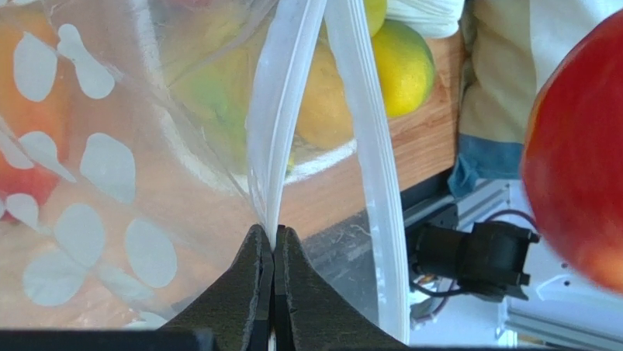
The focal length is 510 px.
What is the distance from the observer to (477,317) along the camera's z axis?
0.856 m

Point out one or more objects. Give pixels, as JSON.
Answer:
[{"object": "zipper", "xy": [282, 109]}]

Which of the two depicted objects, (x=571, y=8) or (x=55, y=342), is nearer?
(x=55, y=342)

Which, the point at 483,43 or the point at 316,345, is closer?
the point at 316,345

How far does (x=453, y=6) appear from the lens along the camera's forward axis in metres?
0.396

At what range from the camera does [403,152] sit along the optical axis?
0.638m

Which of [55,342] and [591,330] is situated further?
[591,330]

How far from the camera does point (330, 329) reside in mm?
77

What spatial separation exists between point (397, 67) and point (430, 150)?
340 mm

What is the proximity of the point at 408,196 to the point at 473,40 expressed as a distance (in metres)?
0.240

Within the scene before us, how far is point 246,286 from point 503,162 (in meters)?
0.686

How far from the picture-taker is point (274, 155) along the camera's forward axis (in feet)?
0.423

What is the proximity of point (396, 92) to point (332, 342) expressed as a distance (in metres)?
0.319

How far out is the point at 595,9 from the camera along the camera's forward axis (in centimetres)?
59.0

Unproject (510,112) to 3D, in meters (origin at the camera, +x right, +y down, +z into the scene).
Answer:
(0.259, -0.082, 0.680)

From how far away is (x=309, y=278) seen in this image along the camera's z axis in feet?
0.330

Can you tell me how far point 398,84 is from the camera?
0.373 m

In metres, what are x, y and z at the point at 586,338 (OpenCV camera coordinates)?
(0.447, 0.265, 0.851)
